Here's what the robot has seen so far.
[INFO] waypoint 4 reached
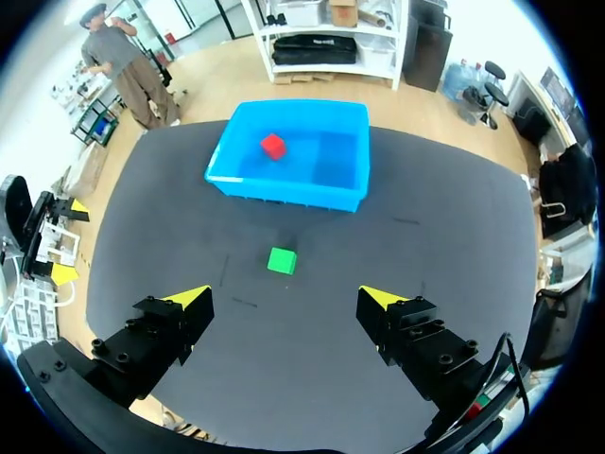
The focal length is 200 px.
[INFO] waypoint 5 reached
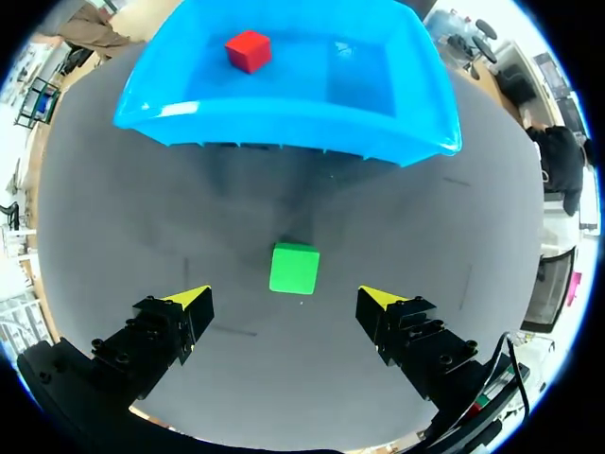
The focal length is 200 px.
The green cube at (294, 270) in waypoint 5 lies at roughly 13 centimetres from the camera.
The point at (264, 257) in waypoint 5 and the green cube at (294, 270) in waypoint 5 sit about 4 centimetres from each other.
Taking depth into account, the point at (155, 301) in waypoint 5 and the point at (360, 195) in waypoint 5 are 15 centimetres apart.
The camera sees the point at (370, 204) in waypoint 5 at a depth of 15 centimetres.
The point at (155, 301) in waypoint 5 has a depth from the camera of 6 centimetres.
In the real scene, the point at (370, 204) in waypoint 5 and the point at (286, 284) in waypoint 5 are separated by 9 centimetres, point to point.
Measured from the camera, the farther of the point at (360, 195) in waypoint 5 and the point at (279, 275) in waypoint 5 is the point at (360, 195) in waypoint 5.
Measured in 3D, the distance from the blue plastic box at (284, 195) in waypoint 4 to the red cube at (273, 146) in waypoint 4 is 10 centimetres.
